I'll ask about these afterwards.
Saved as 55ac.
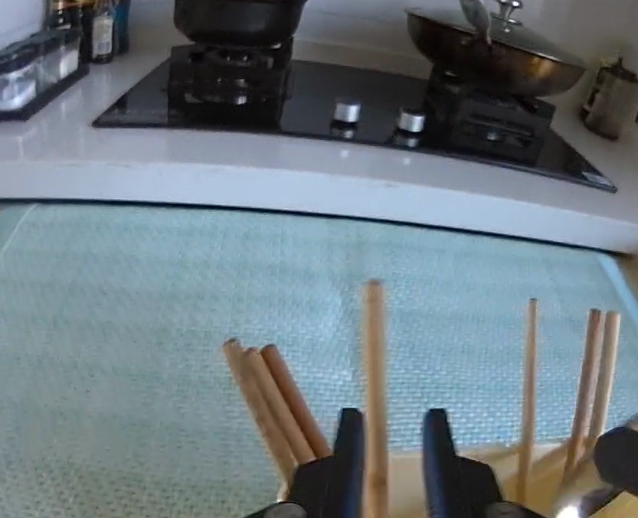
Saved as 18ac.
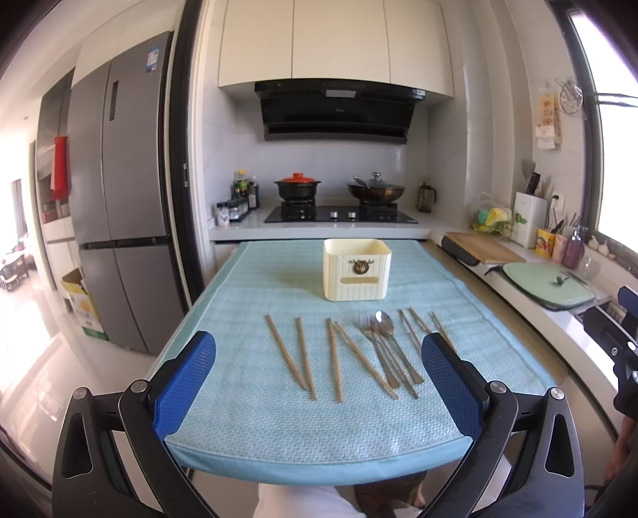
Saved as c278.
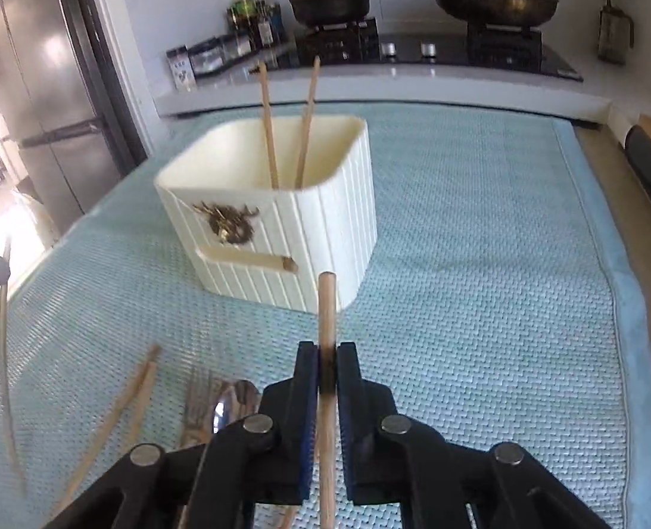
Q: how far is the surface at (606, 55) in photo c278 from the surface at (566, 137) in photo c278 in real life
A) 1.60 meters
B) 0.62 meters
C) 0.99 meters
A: B) 0.62 meters
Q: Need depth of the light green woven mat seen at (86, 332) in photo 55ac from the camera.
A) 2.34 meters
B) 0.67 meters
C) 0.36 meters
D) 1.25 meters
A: C) 0.36 meters
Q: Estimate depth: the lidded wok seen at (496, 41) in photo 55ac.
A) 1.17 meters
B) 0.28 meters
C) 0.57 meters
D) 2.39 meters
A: C) 0.57 meters
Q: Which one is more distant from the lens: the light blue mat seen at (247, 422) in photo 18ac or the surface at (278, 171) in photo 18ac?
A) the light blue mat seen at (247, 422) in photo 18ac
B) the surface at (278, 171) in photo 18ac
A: B) the surface at (278, 171) in photo 18ac
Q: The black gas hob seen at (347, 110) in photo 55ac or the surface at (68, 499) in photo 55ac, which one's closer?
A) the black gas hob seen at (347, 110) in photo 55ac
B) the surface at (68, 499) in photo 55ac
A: B) the surface at (68, 499) in photo 55ac
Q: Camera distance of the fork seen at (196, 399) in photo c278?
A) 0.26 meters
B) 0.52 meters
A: A) 0.26 meters
